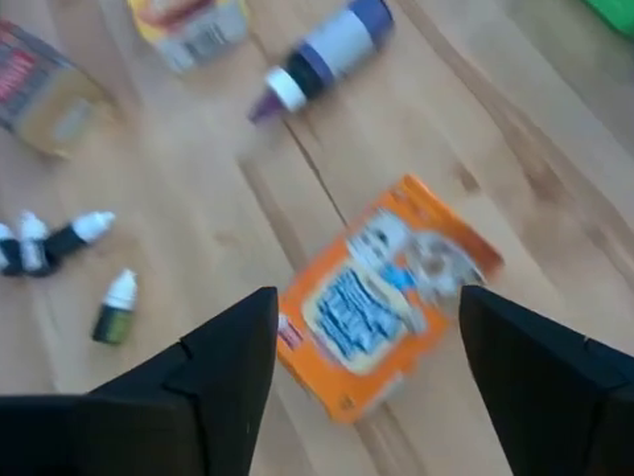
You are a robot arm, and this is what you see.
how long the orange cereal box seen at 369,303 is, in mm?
about 119 millimetres

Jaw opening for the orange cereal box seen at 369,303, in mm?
about 75 millimetres

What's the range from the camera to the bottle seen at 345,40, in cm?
about 28.4 centimetres

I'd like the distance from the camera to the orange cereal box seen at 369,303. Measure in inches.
about 9.0 inches

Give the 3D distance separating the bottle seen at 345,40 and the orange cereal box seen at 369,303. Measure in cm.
about 17.5 centimetres

